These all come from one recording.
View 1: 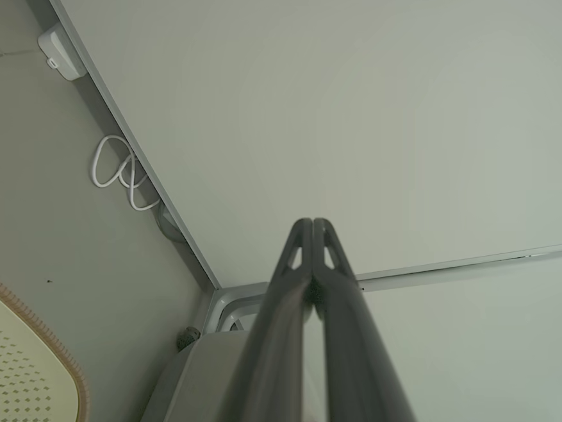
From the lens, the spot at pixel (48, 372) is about 0.437 m away.
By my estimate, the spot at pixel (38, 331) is 0.407 m from the camera.
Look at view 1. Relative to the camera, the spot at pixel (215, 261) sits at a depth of 0.962 m.
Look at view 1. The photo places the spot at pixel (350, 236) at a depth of 0.843 m.
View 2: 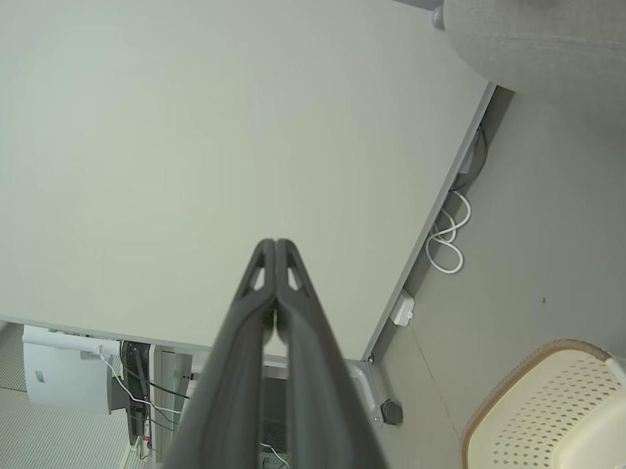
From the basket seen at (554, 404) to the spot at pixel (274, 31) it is 0.762 m.
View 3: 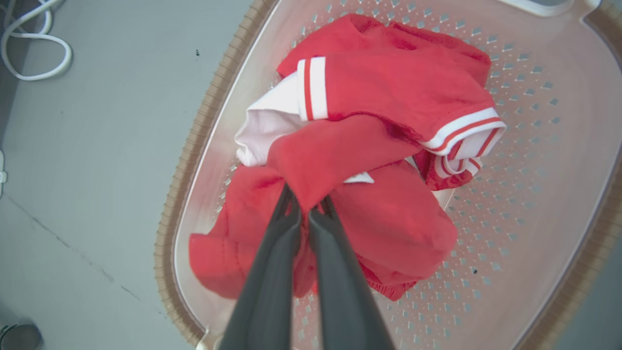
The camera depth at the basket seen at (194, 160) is 0.180 m.
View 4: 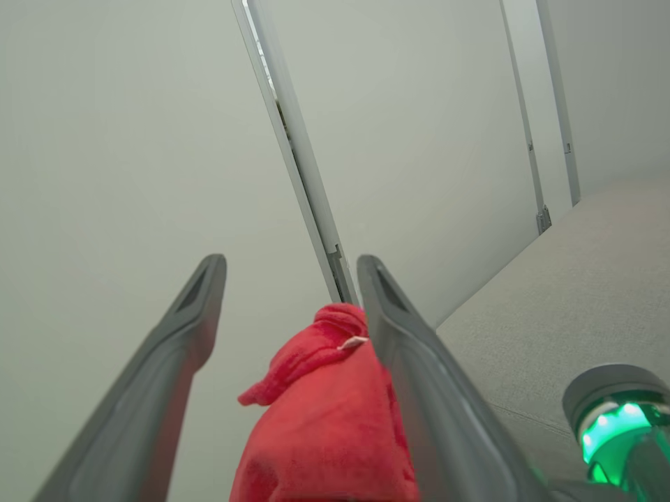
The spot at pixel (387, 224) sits 0.919 m from the camera.
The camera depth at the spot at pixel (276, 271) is 0.715 m.
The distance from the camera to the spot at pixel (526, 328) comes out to 0.575 m.
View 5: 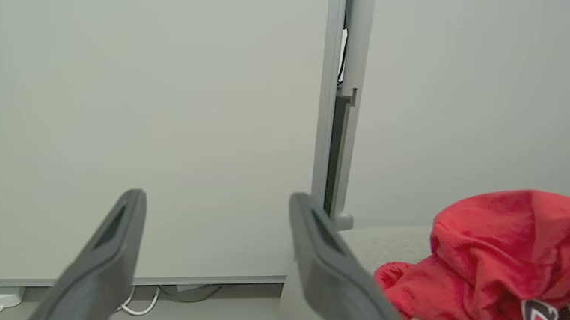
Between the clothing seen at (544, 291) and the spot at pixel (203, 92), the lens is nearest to the clothing seen at (544, 291).
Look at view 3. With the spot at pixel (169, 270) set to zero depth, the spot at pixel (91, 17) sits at 0.178 m.
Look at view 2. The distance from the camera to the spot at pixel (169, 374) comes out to 1.259 m.
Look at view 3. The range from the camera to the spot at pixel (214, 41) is 0.324 m.
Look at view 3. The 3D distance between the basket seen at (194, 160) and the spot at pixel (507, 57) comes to 0.253 m.
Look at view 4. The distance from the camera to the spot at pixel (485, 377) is 0.523 m.
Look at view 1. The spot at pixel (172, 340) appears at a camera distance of 0.883 m.
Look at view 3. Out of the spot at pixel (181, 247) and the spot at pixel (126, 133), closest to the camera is the spot at pixel (181, 247).
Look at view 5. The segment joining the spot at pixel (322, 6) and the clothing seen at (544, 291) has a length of 0.569 m.
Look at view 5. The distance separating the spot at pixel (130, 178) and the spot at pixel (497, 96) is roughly 0.751 m.
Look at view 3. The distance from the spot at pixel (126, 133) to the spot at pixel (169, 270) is 0.287 m.
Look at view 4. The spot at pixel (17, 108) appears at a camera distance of 0.424 m.
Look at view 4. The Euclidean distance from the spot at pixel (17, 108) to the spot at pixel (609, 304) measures 0.930 m.
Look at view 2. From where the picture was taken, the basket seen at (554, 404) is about 0.467 m away.
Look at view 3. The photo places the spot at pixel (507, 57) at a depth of 0.177 m.
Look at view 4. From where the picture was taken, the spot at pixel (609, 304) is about 0.560 m away.
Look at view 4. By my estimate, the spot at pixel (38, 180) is 0.447 m from the camera.
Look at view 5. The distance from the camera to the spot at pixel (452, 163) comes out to 0.834 m.
